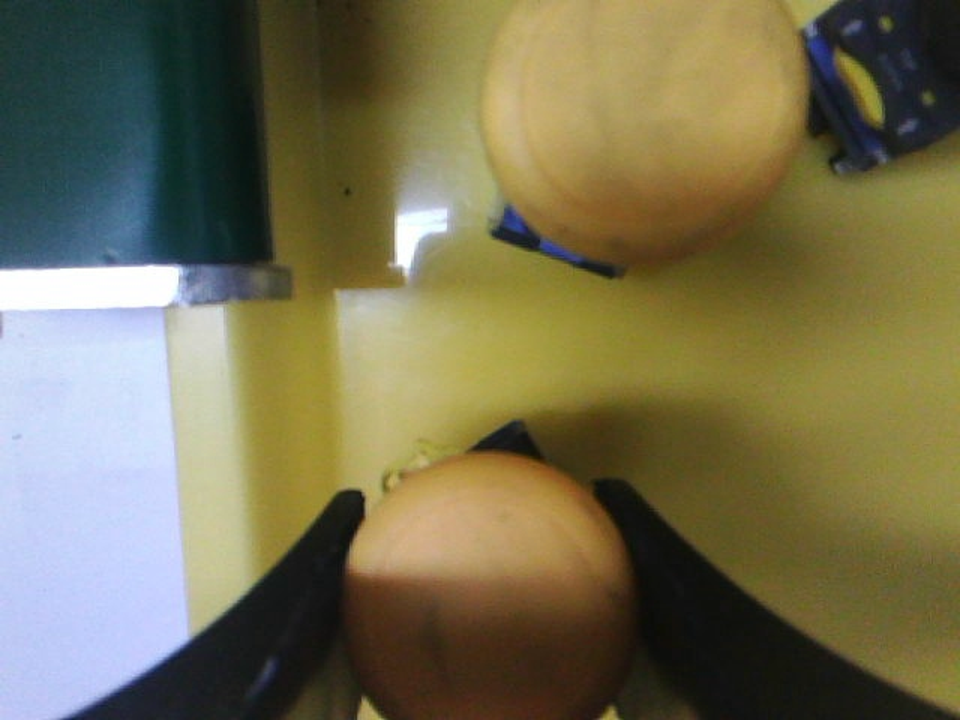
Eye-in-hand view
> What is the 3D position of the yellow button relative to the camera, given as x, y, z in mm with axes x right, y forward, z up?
(65, 125, 42)
